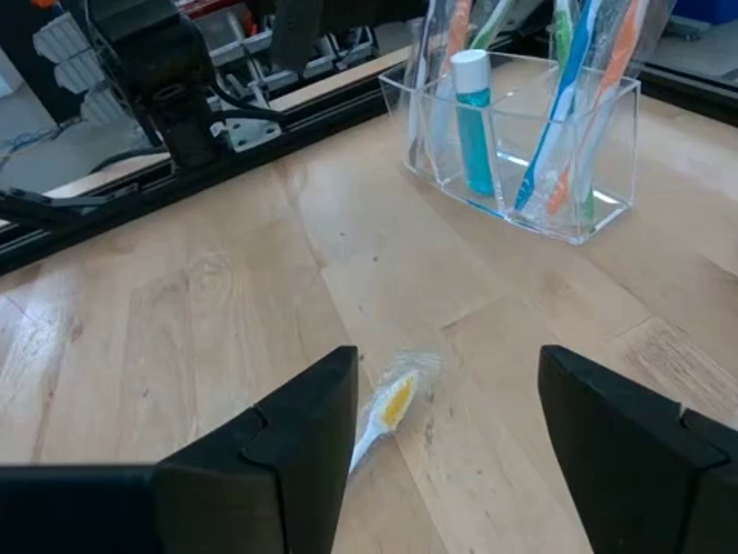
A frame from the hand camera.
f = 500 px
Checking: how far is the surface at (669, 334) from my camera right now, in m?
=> 0.223 m
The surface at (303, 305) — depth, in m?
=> 0.321 m
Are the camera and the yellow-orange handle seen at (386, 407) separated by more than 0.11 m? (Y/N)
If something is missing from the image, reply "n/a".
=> Y
